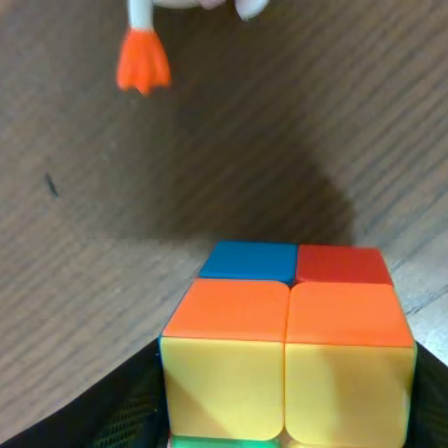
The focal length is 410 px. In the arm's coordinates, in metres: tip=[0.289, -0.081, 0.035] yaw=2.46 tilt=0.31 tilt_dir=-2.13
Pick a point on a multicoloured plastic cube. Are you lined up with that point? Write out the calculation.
Multicoloured plastic cube: pixel (289, 341)
Where the gripper would land: (283, 370)
Gap right in the image ≈ 0.002 m
Gap up in the image ≈ 0.015 m
Image right, in the arm's axes = (cos(yaw), sin(yaw)) = (cos(2.46), sin(2.46)) = (-0.777, 0.630)
Image up, in the arm's axes = (-sin(yaw), cos(yaw)) = (-0.630, -0.777)
Move = gap right × image right + gap up × image up = 0.002 × (-0.777, 0.630) + 0.015 × (-0.630, -0.777) = (-0.011, -0.010) m
Target = tip + move = (0.289, -0.081) + (-0.011, -0.010) = (0.278, -0.091) m
Length of the move = √((-0.011)² + (-0.010)²) = 0.015 m
Lined up (within 0.02 m)? 0.015 < 0.02, so yes
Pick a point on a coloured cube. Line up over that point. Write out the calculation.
Coloured cube: pixel (330, 263)
Where the gripper would land: (283, 370)
Gap right in the image ≈ 0.012 m
Gap up in the image ≈ 0.021 m
Image right, in the arm's axes = (cos(yaw), sin(yaw)) = (cos(2.46), sin(2.46)) = (-0.777, 0.630)
Image up, in the arm's axes = (-sin(yaw), cos(yaw)) = (-0.630, -0.777)
Move = gap right × image right + gap up × image up = 0.012 × (-0.777, 0.630) + 0.021 × (-0.630, -0.777) = (-0.023, -0.009) m
Target = tip + move = (0.289, -0.081) + (-0.023, -0.009) = (0.266, -0.090) m
Length of the move = √((-0.023)² + (-0.009)²) = 0.025 m
Already lined up (within 0.02 m)? 0.025 ≥ 0.02, so no
